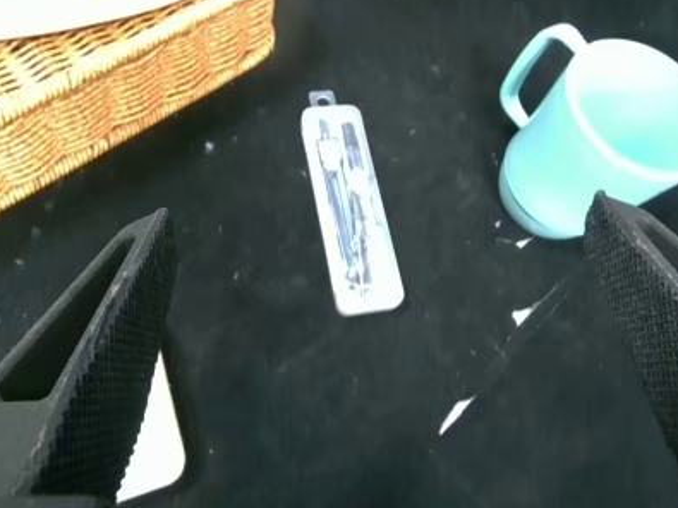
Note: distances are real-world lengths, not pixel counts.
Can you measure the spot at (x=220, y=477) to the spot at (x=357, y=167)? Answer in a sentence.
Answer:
The 3D distance between the spot at (x=220, y=477) and the spot at (x=357, y=167) comes to 0.181 metres.
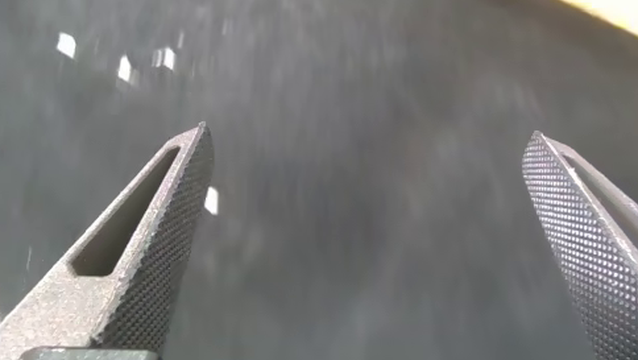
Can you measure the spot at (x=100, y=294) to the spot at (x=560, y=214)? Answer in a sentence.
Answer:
The 3D distance between the spot at (x=100, y=294) and the spot at (x=560, y=214) comes to 0.110 metres.
